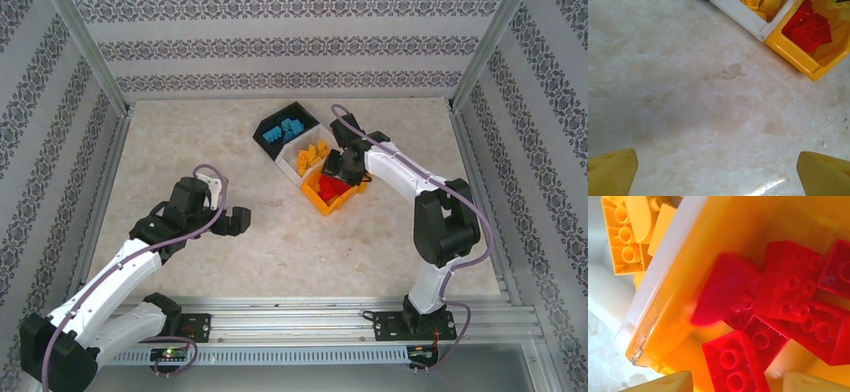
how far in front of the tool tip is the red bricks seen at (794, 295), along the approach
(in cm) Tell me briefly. The red bricks seen at (794, 295): 5.0 centimetres.
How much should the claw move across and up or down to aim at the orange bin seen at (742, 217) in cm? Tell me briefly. Approximately 0.2 centimetres to the right and 6.6 centimetres up.
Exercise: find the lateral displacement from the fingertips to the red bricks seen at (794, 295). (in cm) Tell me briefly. Estimate: 3.6 centimetres to the right.
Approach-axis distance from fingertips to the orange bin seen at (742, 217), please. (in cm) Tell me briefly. About 4.7 centimetres, forward only.
